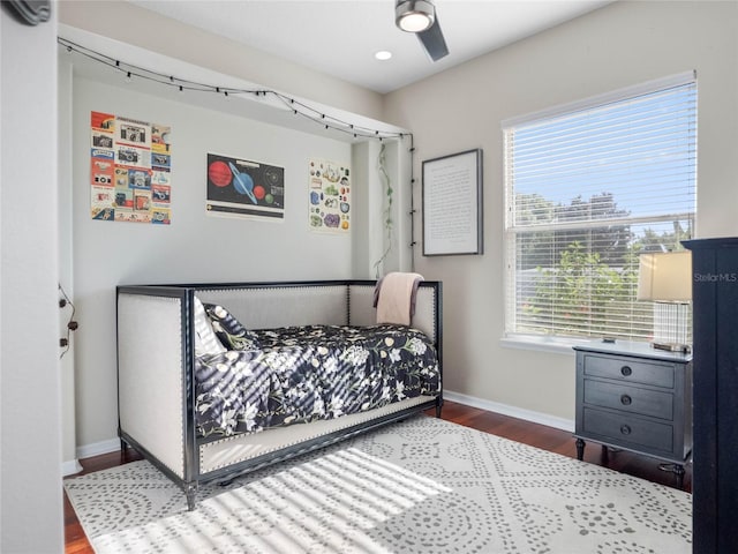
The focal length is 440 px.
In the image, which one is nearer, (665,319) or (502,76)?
(665,319)

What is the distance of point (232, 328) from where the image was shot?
229 centimetres

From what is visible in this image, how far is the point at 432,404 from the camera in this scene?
125 inches

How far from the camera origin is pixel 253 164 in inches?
130

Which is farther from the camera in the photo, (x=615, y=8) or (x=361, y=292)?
(x=361, y=292)

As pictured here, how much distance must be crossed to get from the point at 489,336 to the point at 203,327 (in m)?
2.17

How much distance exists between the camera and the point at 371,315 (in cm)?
364

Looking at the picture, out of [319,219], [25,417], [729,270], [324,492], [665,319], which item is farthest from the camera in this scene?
[319,219]

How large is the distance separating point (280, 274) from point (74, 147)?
1586 mm

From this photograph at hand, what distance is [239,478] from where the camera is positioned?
224 centimetres

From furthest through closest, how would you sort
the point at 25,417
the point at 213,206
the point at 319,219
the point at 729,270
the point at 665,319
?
the point at 319,219
the point at 213,206
the point at 665,319
the point at 729,270
the point at 25,417

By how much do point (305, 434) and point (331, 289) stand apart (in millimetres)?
1579

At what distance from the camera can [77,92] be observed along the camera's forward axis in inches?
98.7

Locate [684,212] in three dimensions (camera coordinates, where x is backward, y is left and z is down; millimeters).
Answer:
(-2471, -1789, -363)

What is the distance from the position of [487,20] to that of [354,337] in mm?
2284

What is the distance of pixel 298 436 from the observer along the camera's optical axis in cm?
235

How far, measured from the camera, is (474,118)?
3453 mm

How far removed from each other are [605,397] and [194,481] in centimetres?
213

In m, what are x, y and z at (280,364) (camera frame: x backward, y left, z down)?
(-2.24, 0.45, 0.45)

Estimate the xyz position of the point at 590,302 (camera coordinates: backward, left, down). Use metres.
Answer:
(-2.87, -1.46, 0.17)

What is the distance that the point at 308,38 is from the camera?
3143 millimetres

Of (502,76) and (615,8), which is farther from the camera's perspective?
(502,76)

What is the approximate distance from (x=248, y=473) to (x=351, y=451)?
0.60 meters
